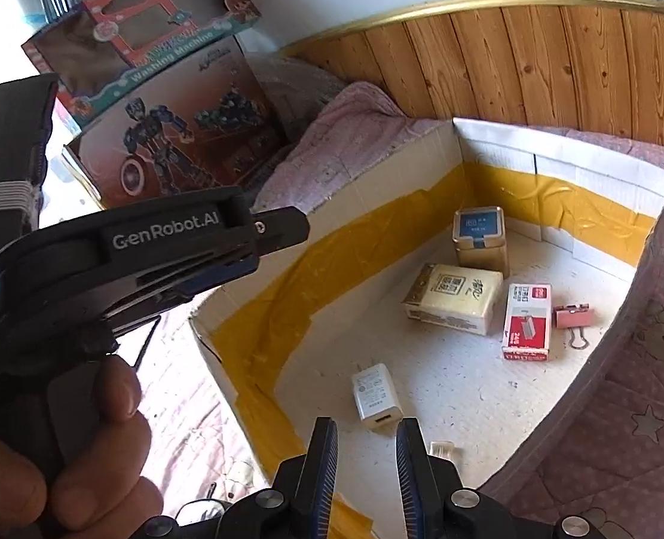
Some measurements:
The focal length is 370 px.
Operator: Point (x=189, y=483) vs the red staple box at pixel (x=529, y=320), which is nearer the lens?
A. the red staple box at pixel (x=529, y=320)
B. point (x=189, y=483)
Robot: A.
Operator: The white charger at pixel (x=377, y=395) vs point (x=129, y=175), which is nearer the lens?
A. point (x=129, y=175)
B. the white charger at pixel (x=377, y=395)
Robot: B.
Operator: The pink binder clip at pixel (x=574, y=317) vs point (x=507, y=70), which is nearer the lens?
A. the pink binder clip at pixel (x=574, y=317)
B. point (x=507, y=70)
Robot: A.
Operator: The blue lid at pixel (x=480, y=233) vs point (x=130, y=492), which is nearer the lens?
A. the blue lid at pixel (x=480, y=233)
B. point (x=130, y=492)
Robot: B.
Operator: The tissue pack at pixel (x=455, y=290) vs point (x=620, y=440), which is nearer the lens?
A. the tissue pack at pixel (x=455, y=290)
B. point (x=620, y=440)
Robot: B.
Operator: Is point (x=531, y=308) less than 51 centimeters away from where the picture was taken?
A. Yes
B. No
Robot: A.
